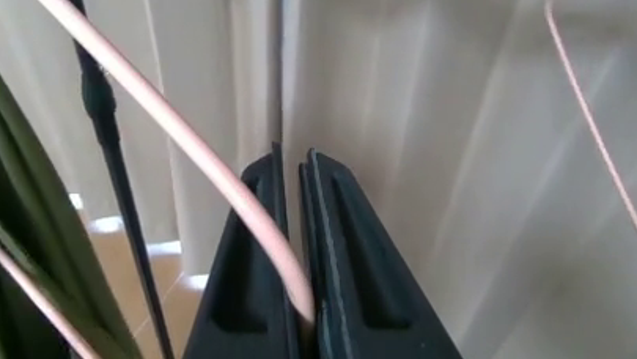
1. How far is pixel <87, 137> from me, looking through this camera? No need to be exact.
102 cm
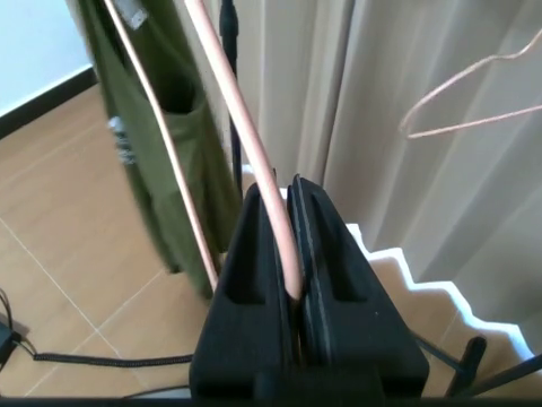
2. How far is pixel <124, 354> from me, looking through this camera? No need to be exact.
105 cm
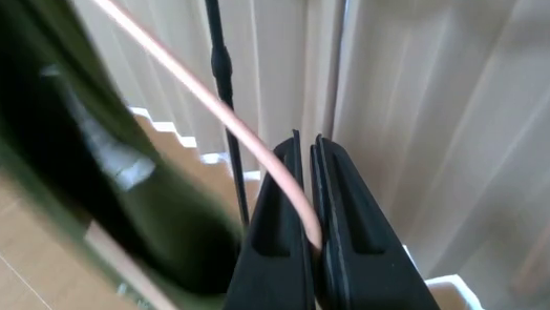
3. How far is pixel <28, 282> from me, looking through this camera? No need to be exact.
115 cm
